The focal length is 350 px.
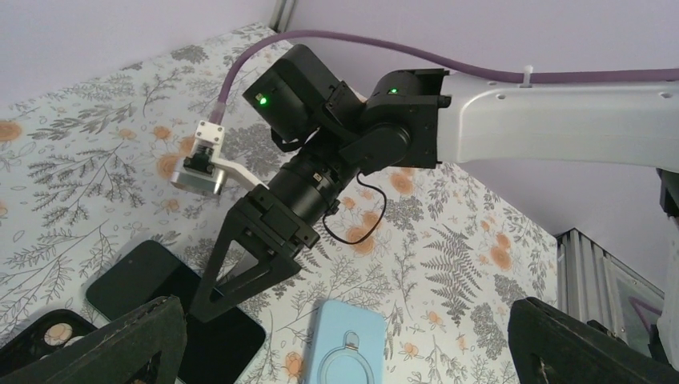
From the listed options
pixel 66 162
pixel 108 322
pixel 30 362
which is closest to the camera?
pixel 30 362

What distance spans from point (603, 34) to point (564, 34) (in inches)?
1.96

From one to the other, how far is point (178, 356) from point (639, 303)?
0.815m

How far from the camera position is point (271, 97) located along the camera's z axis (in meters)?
0.280

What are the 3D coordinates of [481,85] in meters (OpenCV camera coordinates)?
(0.103, -0.078, 0.253)

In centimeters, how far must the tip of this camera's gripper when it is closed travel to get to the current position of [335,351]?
27.0

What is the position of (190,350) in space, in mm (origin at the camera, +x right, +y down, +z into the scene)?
(-127, 135, 291)

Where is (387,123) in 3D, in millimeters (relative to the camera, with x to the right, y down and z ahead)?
(35, -51, 260)

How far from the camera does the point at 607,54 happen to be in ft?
1.706

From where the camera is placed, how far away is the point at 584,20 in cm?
50.9

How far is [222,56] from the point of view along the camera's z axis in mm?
556

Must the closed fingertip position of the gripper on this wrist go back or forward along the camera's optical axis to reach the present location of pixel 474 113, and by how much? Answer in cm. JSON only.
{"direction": "forward", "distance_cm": 14.9}

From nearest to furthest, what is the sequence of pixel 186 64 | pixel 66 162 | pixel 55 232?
pixel 55 232
pixel 66 162
pixel 186 64

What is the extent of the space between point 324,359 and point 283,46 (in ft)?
1.791

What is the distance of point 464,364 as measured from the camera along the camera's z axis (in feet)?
1.320

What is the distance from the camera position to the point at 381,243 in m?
0.460

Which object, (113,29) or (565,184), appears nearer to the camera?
(113,29)

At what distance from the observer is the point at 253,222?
0.812 ft

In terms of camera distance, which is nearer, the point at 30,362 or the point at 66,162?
the point at 30,362

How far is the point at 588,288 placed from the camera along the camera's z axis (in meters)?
0.591

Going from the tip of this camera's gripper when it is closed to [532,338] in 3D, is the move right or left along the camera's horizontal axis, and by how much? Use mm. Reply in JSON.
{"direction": "right", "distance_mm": 44}

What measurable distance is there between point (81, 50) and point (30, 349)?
316mm

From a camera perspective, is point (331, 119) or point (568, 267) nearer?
point (331, 119)

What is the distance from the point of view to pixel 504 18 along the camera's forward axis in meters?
0.550

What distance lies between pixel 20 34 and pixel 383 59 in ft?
1.713

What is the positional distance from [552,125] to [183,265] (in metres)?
0.329

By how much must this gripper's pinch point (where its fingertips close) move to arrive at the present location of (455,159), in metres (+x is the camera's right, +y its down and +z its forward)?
(0.086, -0.059, 0.171)
